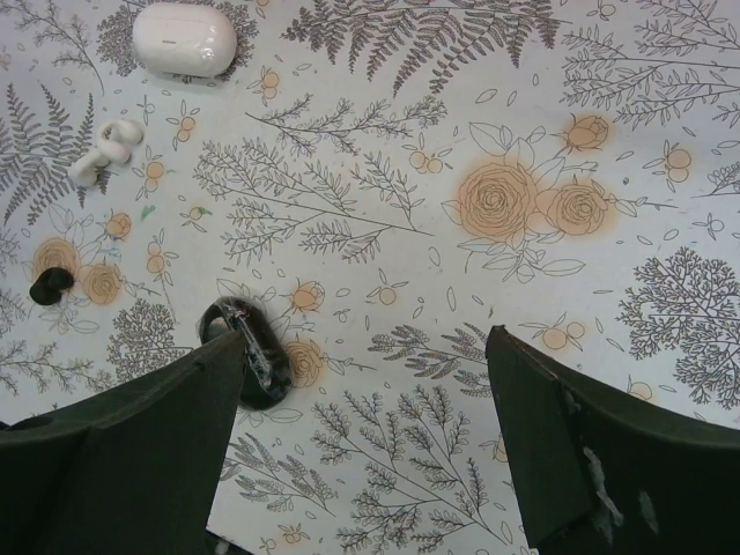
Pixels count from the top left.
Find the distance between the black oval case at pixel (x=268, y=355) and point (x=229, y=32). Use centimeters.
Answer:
18.9
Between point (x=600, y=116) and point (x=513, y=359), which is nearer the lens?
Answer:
point (x=513, y=359)
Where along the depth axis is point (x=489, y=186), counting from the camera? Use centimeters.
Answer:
24.1
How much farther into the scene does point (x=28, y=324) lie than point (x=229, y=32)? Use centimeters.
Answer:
4.3
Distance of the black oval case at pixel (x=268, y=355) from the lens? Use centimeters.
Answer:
24.3
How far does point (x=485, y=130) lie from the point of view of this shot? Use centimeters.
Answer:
24.3
